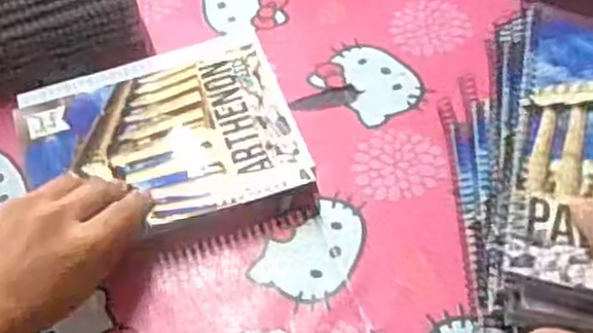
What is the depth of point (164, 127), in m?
0.579
